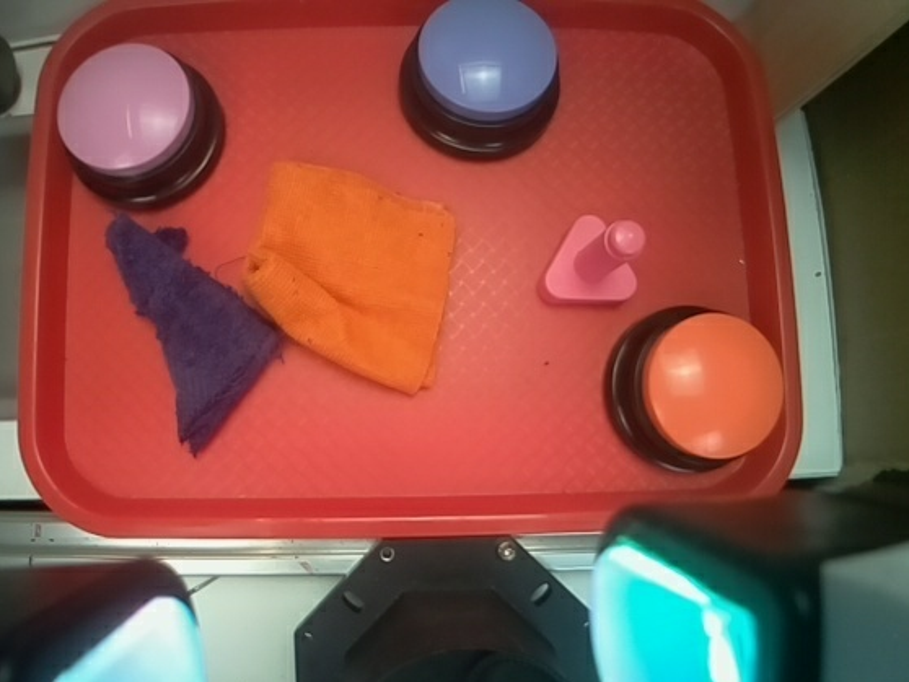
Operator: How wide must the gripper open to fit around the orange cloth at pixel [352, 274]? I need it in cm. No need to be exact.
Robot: 10 centimetres
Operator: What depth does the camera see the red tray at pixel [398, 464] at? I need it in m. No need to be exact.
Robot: 0.29 metres
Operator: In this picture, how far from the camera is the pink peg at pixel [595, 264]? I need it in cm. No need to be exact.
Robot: 27 centimetres
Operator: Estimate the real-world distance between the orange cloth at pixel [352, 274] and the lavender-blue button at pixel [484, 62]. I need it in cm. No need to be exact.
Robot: 13 centimetres
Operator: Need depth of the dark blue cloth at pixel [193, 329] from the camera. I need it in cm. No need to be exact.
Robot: 28 centimetres
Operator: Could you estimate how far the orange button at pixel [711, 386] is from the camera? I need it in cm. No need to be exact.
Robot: 25 centimetres
